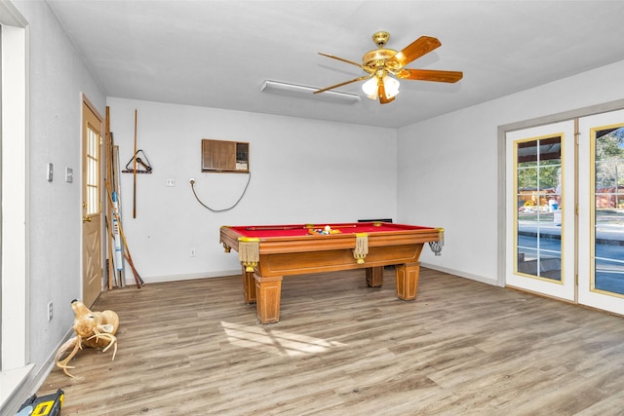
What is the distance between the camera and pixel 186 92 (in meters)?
3.98

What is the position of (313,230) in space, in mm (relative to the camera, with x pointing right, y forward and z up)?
(16, 3404, -241)

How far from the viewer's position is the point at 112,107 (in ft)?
13.7

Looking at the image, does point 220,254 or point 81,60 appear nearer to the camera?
point 81,60

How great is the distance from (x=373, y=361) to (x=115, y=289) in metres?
3.41

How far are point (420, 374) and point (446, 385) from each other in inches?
6.4

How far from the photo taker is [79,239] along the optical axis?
282 centimetres

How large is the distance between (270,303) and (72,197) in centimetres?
189

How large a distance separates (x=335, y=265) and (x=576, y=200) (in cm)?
271

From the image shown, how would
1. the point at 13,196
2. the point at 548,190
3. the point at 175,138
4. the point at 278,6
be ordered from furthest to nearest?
the point at 175,138, the point at 548,190, the point at 278,6, the point at 13,196

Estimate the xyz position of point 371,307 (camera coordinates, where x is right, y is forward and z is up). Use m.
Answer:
(0.62, 3.30, -1.04)

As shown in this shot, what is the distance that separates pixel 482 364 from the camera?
2150mm

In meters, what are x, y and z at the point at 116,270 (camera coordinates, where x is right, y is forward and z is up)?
(-2.51, 4.08, -0.80)

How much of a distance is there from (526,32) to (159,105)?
427 cm

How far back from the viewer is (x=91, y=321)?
86.6 inches

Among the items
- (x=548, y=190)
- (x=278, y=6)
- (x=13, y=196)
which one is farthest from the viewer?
(x=548, y=190)

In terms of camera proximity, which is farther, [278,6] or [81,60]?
[81,60]

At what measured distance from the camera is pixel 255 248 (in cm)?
252

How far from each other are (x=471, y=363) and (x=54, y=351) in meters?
2.89

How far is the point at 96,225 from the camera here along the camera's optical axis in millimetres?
3564

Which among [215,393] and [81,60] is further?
[81,60]

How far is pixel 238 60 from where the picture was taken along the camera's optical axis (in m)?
3.09

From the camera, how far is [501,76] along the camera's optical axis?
3.46 meters
